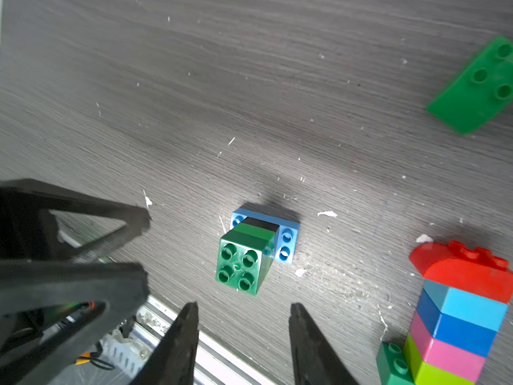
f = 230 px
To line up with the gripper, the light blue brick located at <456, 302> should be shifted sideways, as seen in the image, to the left.
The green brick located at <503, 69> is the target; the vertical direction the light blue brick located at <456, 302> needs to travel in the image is up.
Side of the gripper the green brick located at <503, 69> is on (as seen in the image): right
